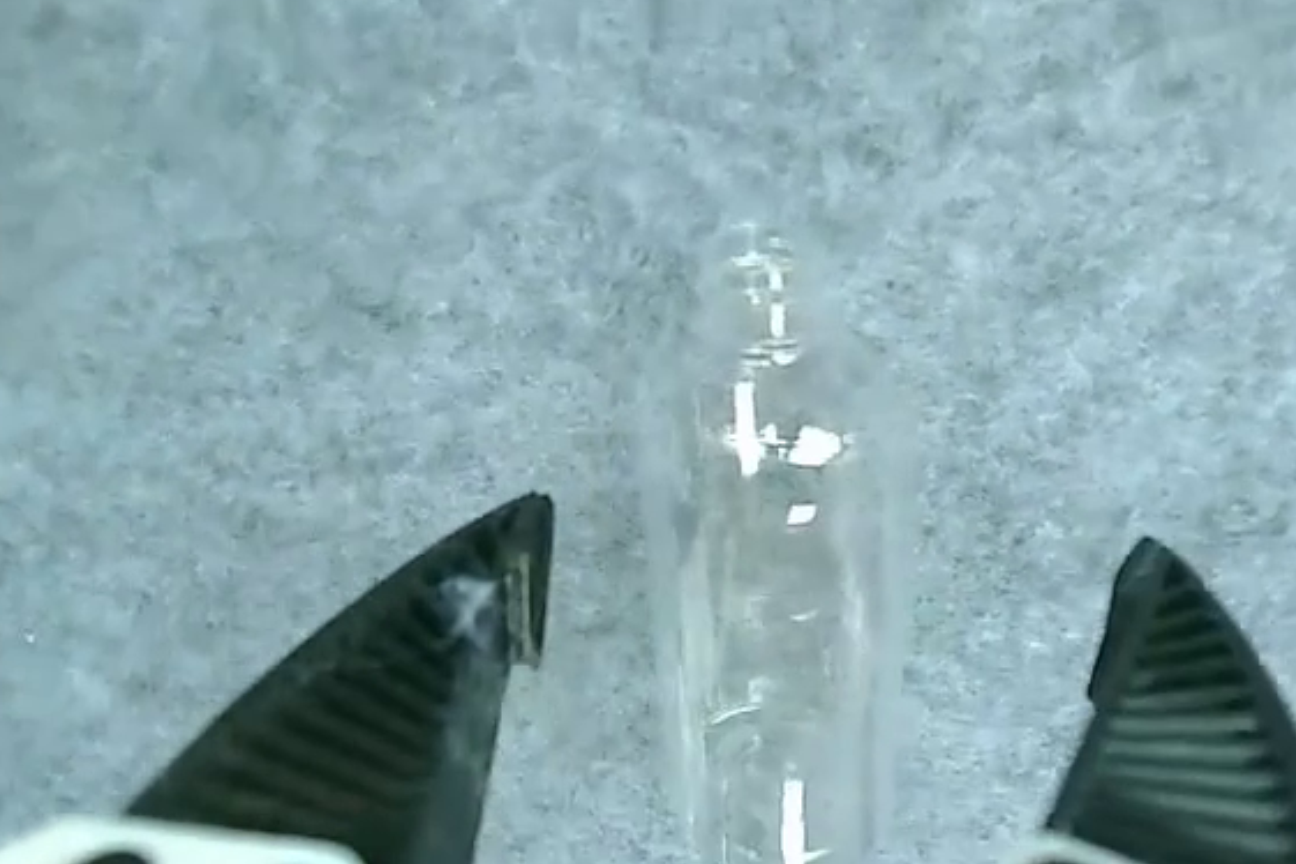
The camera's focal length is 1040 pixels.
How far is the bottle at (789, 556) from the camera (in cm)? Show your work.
Actual size ≈ 4.7 cm
Endpoints: (650, 556), (906, 556)
Size in the image = 906 − 650 = 256 px
Depth = focal length × actual size ÷ size in the image = 1040 × 4.7 ÷ 256 = 19.1 cm
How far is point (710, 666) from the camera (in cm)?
20.7
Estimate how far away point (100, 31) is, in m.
0.156
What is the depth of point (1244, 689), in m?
0.088
